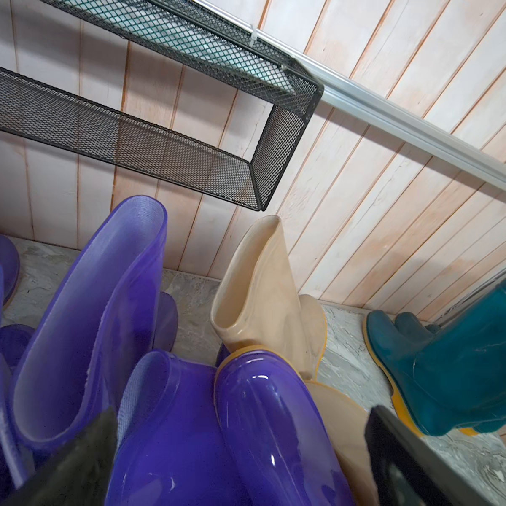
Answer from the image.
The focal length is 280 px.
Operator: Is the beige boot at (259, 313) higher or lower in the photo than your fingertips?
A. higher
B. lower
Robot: A
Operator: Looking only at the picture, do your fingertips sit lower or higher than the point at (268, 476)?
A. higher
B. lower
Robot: A
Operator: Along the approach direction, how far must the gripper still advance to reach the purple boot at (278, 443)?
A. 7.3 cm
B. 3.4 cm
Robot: A
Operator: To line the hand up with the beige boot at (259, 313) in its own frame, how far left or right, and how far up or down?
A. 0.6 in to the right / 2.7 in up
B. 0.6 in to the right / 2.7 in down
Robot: B
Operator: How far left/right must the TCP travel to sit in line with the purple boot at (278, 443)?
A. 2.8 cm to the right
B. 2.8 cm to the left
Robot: A
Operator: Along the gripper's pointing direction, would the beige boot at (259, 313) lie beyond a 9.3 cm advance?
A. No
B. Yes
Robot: B
